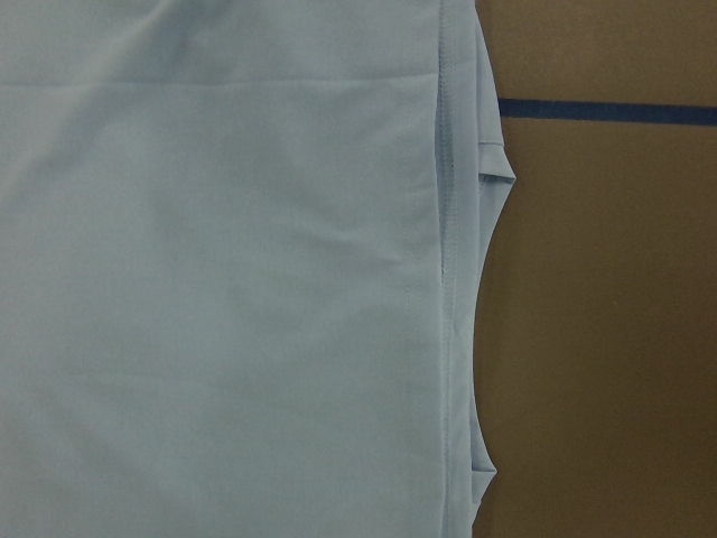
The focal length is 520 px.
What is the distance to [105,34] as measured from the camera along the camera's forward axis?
0.987 feet

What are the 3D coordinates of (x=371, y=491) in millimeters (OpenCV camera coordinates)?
(6, 125, 289)

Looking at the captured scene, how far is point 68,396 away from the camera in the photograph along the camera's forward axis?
1.000 ft

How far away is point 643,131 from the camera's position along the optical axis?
274 mm

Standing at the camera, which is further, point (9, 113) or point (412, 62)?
point (9, 113)

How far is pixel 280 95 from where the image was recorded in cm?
28.9

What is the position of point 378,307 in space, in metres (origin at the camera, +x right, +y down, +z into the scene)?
(0.010, 0.022, 0.286)

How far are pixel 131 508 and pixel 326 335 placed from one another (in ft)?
0.507

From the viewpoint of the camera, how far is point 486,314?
0.284 metres

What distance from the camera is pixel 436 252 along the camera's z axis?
28.3 cm

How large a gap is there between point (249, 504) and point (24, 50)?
297 mm

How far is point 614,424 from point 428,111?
7.73 inches

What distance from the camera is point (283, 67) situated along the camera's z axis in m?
0.289

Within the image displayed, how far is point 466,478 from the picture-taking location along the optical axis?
0.284m

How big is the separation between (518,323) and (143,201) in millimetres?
222

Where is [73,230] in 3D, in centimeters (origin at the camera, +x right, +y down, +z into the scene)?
(-16.8, -2.2, 30.3)

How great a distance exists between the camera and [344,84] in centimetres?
28.6

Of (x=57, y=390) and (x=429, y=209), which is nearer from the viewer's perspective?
(x=429, y=209)

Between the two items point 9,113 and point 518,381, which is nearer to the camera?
point 518,381

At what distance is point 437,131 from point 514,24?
72mm

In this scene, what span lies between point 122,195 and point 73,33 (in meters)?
0.101
